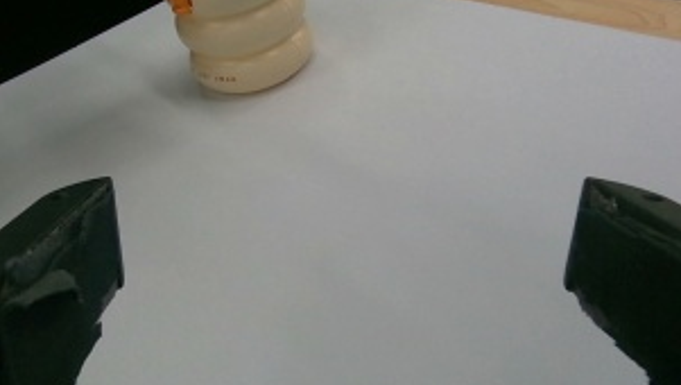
Out of the spot at pixel 91,245 and the spot at pixel 302,227, closest to the camera is the spot at pixel 91,245.
The spot at pixel 265,103 has a depth from the camera of 369 millimeters.
The spot at pixel 415,19 and the spot at pixel 116,354 are 345 millimeters apart.
From the viewpoint of this photo, the spot at pixel 116,354 is 234 millimeters away.
Along the viewing axis, the spot at pixel 415,19 lies beyond the spot at pixel 501,261 by 183 millimeters.
From the viewpoint of this photo, the spot at pixel 168,168 is 330 millimeters away.
